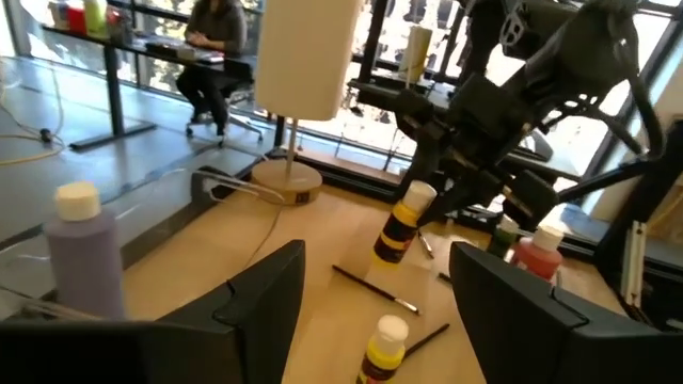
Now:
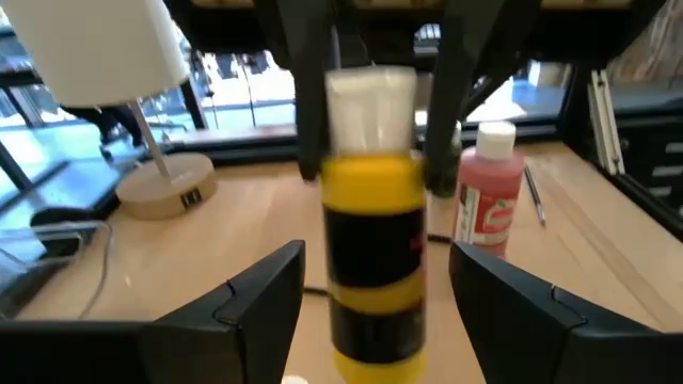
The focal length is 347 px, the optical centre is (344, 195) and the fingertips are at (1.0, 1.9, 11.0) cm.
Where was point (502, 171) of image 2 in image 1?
[545, 257]
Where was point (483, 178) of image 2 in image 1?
[532, 258]
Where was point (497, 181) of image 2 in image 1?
[541, 263]
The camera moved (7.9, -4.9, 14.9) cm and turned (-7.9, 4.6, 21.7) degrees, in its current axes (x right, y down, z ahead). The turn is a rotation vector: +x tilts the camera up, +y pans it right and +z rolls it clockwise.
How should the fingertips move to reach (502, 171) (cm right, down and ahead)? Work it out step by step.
Same point in image 1: (545, 257)
Lens distortion: small
Without the rotation = (545, 257) rotated by (7.9, -4.6, -21.7) degrees = (509, 138)
Disparity in y = 138 - 171 = -33 px
Pixels from centre = 138 - 195 = -57 px
Depth = (focal length * move down - pixels from centre * move ahead) / disparity = (347 * (-4.9) - (-57) * 14.9) / (-33) = (-1700.3 - (-849.3)) / (-33) = -851 / (-33) = 25.8 cm
Right of the camera = (x - centre x) * depth / focal length = (502 - 344) * 25.8 / 347 = 11.7 cm
Down from the camera = (y - centre y) * depth / focal length = (171 - 195) * 25.8 / 347 = -1.8 cm
Offset = (right, down, depth) - fingertips = (11.7, -1.8, 25.8) - (1.0, 1.9, 11.0) = (10.7, -3.7, 14.8) cm
Between the fingers? no
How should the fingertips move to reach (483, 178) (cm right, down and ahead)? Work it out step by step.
Same point in image 1: (532, 258)
Lens distortion: small
Without the rotation = (532, 258) rotated by (7.9, -4.6, -21.7) degrees = (498, 144)
Disparity in y = 144 - 178 = -34 px
Pixels from centre = 144 - 195 = -51 px
Depth = (focal length * move down - pixels from centre * move ahead) / disparity = (347 * (-4.9) - (-51) * 14.9) / (-34) = (-1700.3 - (-759.9)) / (-34) = -940.4 / (-34) = 27.7 cm
Right of the camera ≈ 11.2 cm
Down from the camera ≈ -1.3 cm
Offset = (right, down, depth) - fingertips = (11.2, -1.3, 27.7) - (1.0, 1.9, 11.0) = (10.2, -3.2, 16.7) cm
Between the fingers? no
